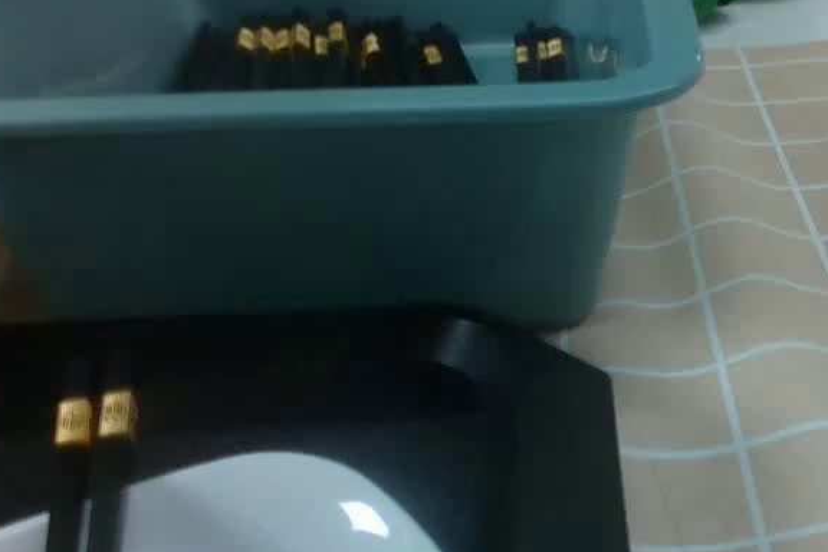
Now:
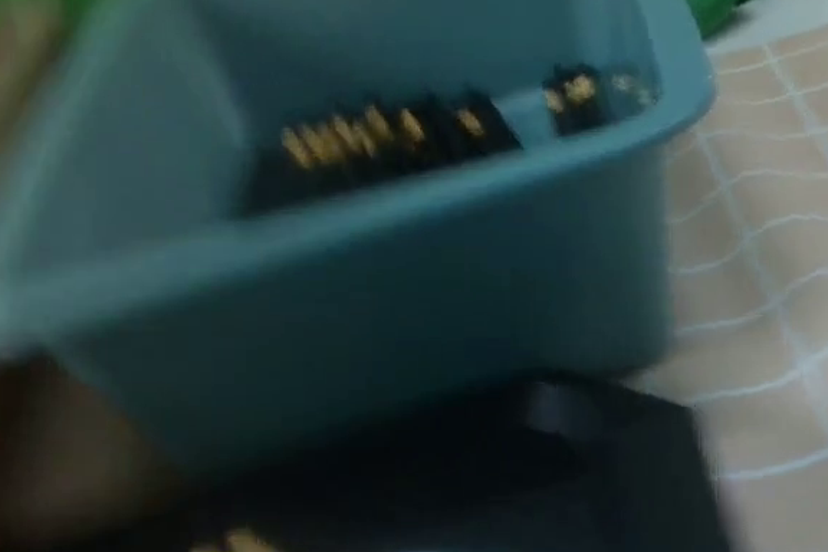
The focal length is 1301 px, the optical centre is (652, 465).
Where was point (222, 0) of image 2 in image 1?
out of view
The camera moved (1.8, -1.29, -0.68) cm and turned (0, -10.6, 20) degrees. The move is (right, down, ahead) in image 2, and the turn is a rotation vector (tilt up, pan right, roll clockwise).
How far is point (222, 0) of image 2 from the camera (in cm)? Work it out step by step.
Match in image 1: out of view, so can't triangulate
Depth: about 58.1 cm
